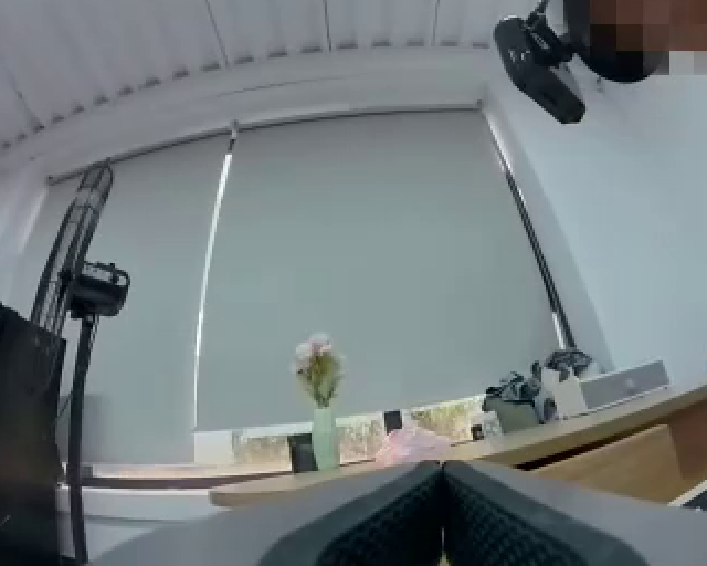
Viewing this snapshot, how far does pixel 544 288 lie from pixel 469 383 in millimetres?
627

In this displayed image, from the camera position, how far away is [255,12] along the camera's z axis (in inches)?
70.54

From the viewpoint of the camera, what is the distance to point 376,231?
5.576ft

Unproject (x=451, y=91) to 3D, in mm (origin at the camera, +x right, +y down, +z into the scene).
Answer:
(612, -1316, 2033)

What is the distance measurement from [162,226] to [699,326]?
2862 millimetres

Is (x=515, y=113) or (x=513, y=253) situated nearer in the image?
(x=513, y=253)

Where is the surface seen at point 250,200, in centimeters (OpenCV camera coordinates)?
(-58.2, -46.2, 188.5)

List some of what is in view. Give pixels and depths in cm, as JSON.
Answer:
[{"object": "slim vase", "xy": [323, 441], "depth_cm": 63.0}]

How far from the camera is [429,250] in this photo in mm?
1614

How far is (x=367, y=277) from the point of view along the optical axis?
158.2cm

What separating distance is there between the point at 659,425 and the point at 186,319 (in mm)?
1759

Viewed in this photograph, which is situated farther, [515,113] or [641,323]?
[515,113]

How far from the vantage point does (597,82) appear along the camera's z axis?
1.924 metres

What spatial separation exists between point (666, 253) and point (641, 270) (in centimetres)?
24.3

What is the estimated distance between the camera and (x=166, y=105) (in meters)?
2.066

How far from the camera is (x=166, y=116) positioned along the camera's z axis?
2115mm

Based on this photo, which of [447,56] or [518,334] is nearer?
[518,334]

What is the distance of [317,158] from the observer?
1.989 m
